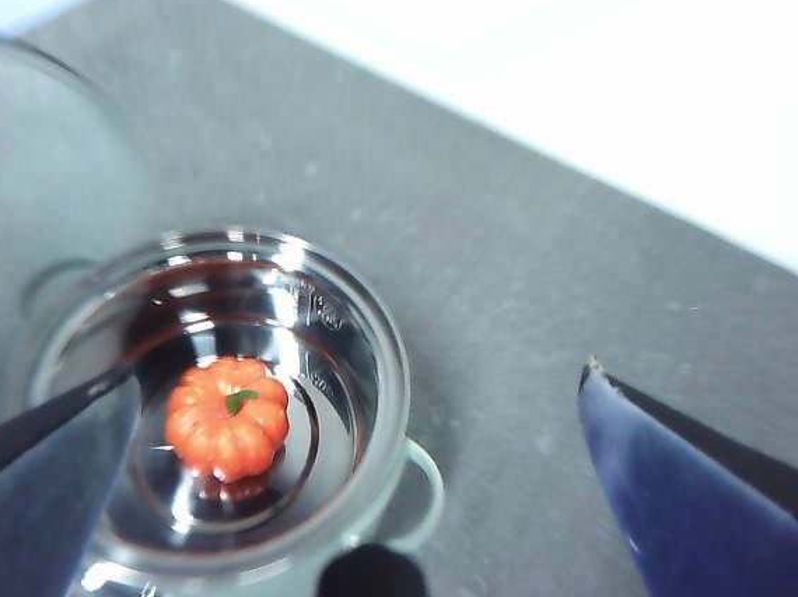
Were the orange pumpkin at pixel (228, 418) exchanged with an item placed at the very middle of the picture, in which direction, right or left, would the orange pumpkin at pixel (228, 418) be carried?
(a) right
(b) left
(a) right
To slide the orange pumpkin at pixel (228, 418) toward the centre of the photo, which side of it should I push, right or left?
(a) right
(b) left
(b) left
